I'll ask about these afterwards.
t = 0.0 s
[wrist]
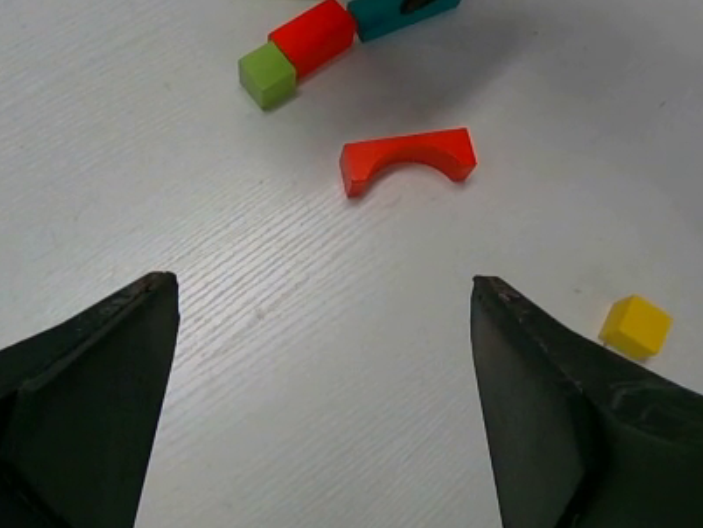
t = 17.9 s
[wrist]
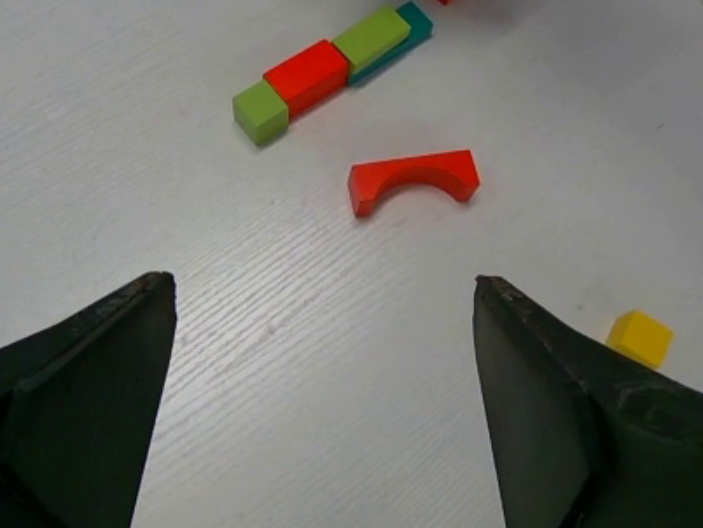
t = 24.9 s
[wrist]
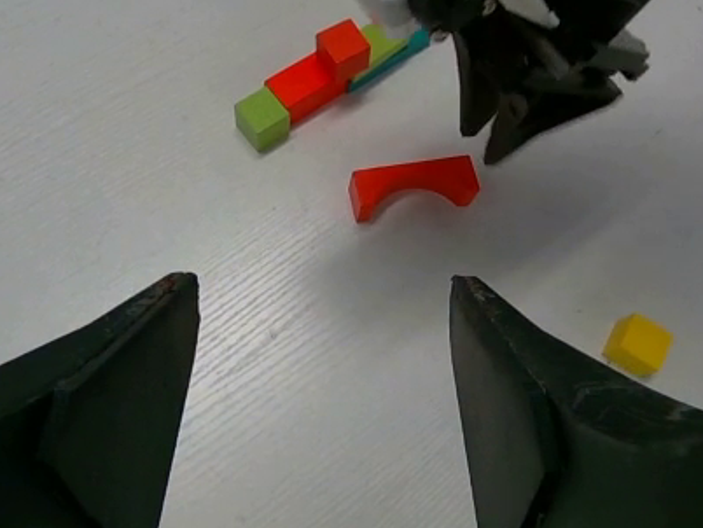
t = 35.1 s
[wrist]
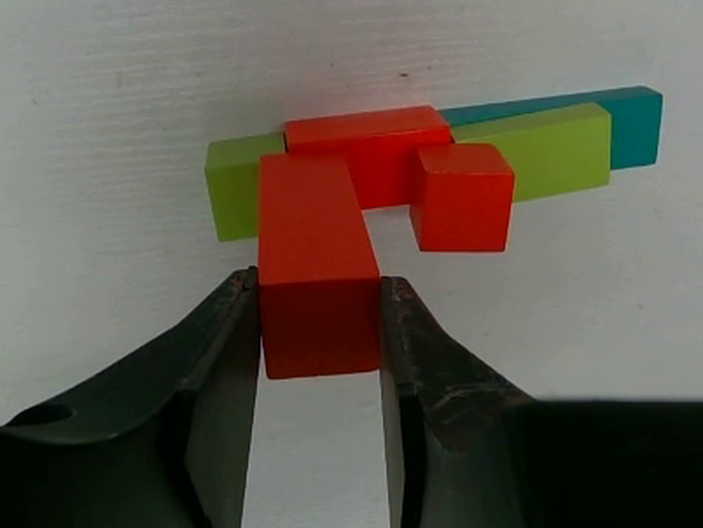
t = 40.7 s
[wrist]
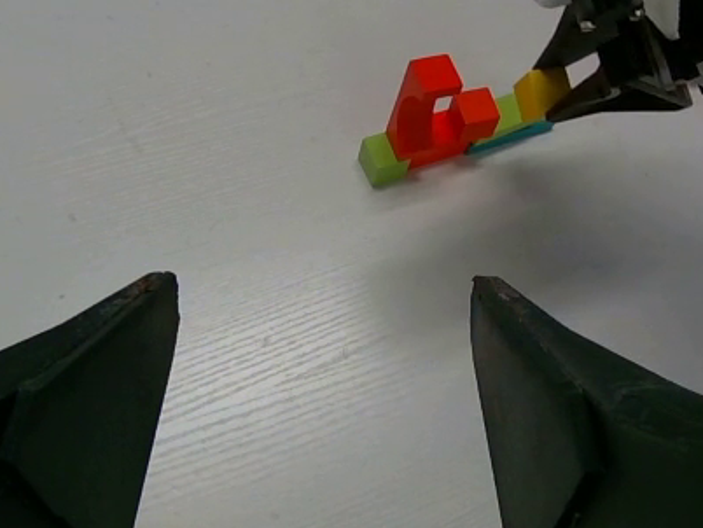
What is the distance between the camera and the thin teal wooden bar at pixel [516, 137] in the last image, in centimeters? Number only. 49.3
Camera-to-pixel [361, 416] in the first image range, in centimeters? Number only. 37.5
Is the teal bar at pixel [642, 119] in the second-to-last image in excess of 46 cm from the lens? nope
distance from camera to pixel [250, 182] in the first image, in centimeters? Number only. 40.2
